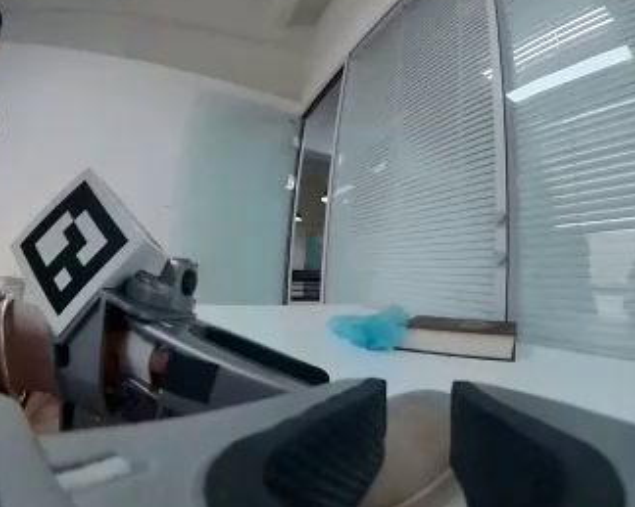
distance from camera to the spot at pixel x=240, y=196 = 242.2 cm
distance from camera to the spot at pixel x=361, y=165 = 135.2 cm
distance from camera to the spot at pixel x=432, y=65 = 91.7 cm
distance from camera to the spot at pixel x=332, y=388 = 10.2 cm
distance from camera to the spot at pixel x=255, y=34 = 252.5 cm
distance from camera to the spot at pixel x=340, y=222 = 152.1 cm
